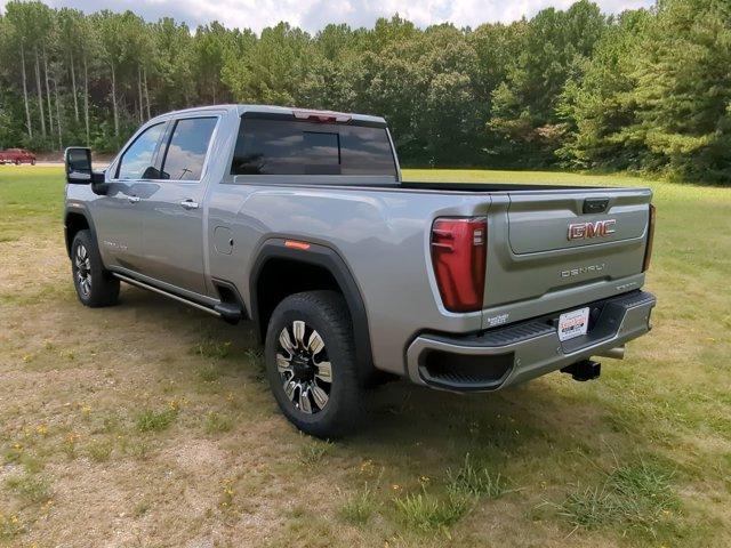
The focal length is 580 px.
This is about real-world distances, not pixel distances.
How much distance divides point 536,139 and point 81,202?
46.9m

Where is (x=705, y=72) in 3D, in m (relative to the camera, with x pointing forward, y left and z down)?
(28.30, -16.48, -9.77)

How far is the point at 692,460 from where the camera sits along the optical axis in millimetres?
3170

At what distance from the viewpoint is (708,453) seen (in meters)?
3.24

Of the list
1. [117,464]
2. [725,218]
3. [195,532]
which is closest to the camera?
[195,532]

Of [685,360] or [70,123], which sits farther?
[70,123]

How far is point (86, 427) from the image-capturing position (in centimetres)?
340

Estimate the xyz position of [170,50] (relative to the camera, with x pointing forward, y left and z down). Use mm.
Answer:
(67938, 22671, -25995)

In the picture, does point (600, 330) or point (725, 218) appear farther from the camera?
point (725, 218)

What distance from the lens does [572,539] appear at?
2494 mm

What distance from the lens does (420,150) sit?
54188 millimetres

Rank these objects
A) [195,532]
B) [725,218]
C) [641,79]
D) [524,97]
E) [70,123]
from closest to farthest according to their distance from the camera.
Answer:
[195,532], [725,218], [641,79], [524,97], [70,123]

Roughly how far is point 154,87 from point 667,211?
2527 inches

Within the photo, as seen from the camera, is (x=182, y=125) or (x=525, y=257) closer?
(x=525, y=257)

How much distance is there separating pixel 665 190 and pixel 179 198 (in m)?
25.4

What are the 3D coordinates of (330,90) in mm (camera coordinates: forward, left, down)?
(53219, 3177, -16717)

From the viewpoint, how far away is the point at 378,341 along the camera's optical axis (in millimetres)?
2775

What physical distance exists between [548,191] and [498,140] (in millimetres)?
51486

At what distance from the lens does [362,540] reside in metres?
2.47

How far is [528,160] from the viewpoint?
49.6m

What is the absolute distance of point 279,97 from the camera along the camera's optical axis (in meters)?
55.1

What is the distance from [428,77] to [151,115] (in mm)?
34068

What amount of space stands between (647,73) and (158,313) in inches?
1375
